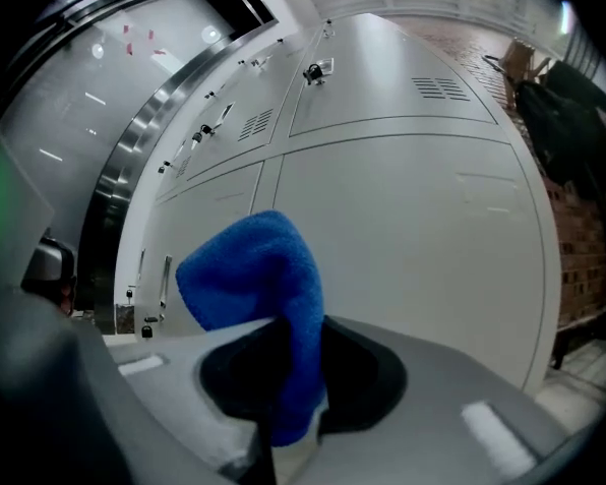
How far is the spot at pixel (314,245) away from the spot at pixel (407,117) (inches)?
Around 6.8 inches, point to point.

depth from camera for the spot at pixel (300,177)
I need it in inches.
6.1 inches from the camera.

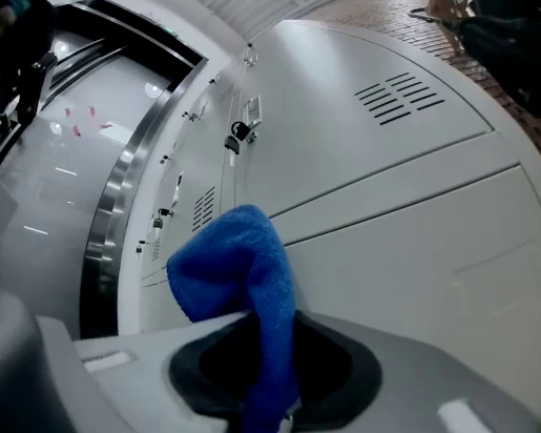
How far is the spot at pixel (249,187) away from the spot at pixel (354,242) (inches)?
Around 5.3 inches, point to point.

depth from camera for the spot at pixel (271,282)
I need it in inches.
3.6 inches from the camera.

